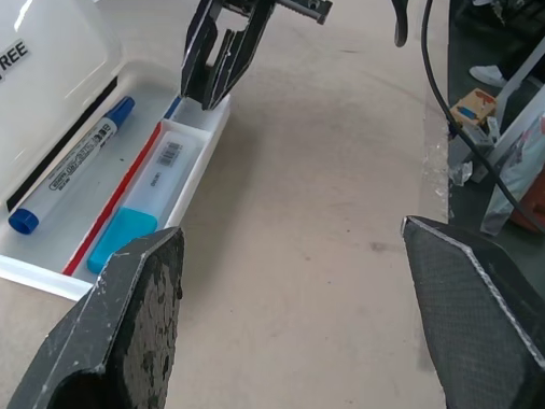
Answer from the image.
the spot at pixel column 128, row 308/the blue-capped marker located at column 73, row 163 farther from lens = The blue-capped marker located at column 73, row 163.
sensor-to-spot at pixel column 329, row 393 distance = 7.7 in.
proximity winner the spot at pixel column 485, row 98 vs the spot at pixel column 304, row 270 = The spot at pixel column 304, row 270.
the spot at pixel column 275, row 311/the spot at pixel column 425, row 244 closer to camera = The spot at pixel column 425, row 244.
the spot at pixel column 354, row 81 z distance from camera = 15.7 in.
